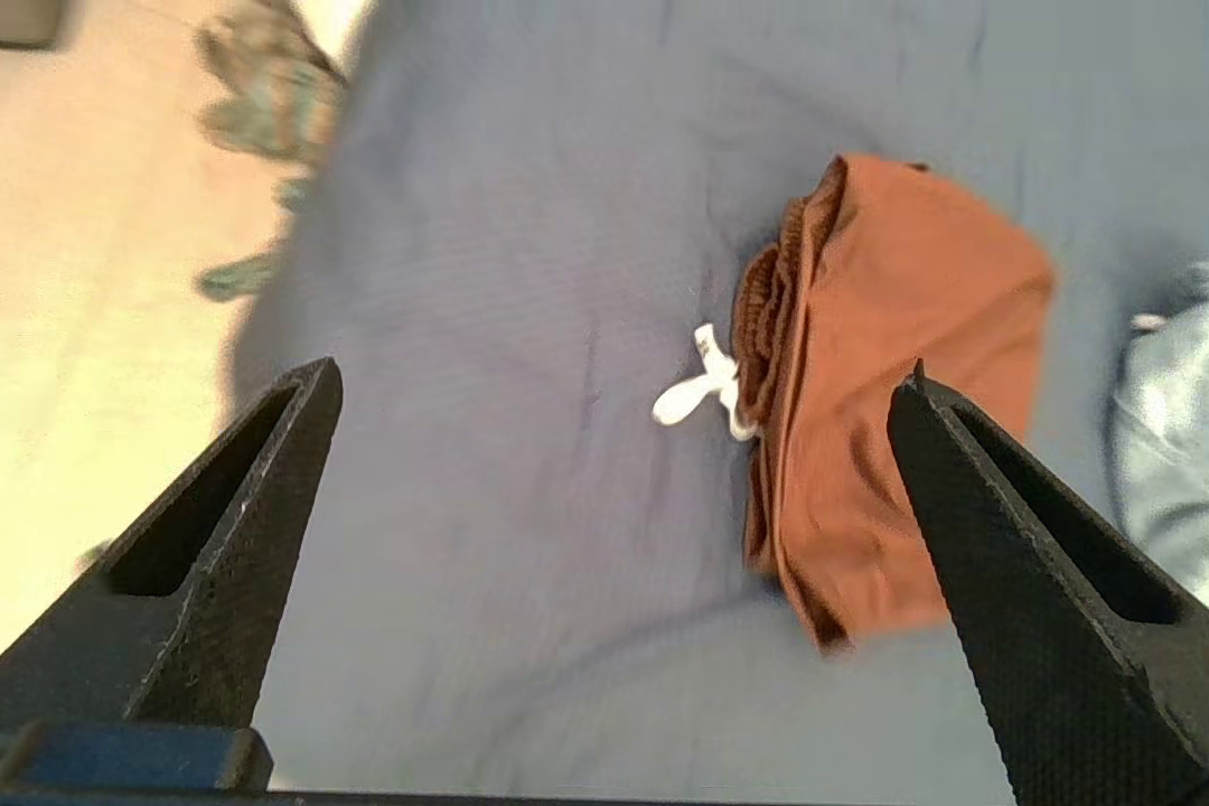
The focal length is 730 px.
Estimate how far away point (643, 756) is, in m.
0.423
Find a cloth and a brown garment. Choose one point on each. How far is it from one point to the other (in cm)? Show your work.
Cloth: at (1191, 423), depth ≈ 54.0 cm
Brown garment: at (898, 278), depth ≈ 43.5 cm
Gap in the image plane ≈ 29.0 cm
Depth gap = 54.0 - 43.5 = 10.5 cm
Straight-line distance = √(gap in the image plane² + depth gap²) = √(29.0² + 10.5²) = 30.8 cm
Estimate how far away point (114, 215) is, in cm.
83.6
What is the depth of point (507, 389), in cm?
41.3
